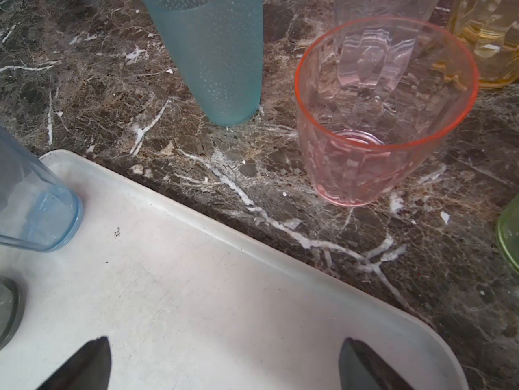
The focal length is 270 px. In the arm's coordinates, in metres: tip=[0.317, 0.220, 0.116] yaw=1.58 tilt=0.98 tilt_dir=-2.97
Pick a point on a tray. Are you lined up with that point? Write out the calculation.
Tray: pixel (226, 325)
Where the gripper would land if lowered straight down: (255, 355)
Gap right in the image ≈ -0.019 m
Gap up in the image ≈ 0.018 m
Image right, in the arm's axes = (cos(yaw), sin(yaw)) = (cos(1.58), sin(1.58)) = (-0.009, 1.000)
Image up, in the arm's axes = (-sin(yaw), cos(yaw)) = (-1.000, -0.009)
Move = gap right × image right + gap up × image up = -0.019 × (-0.009, 1.000) + 0.018 × (-1.000, -0.009) = (-0.018, -0.019) m
Goal = tip + move = (0.317, 0.220) + (-0.018, -0.019) = (0.299, 0.201) m
Length of the move = √((-0.018)² + (-0.019)²) = 0.026 m
Lined up (within 0.02 m)? 0.026 ≥ 0.02, so no
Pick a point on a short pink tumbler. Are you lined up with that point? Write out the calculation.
Short pink tumbler: pixel (386, 77)
Where the gripper would land if lowered straight down: (255, 355)
Gap right in the image ≈ 0.100 m
Gap up in the image ≈ 0.145 m
Image right, in the arm's axes = (cos(yaw), sin(yaw)) = (cos(1.58), sin(1.58)) = (-0.009, 1.000)
Image up, in the arm's axes = (-sin(yaw), cos(yaw)) = (-1.000, -0.009)
Move = gap right × image right + gap up × image up = 0.100 × (-0.009, 1.000) + 0.145 × (-1.000, -0.009) = (-0.146, 0.099) m
Goal = tip + move = (0.317, 0.220) + (-0.146, 0.099) = (0.171, 0.319) m
Length of the move = √((-0.146)² + 0.099²) = 0.176 m
Lined up (within 0.02 m)? 0.176 ≥ 0.02, so no
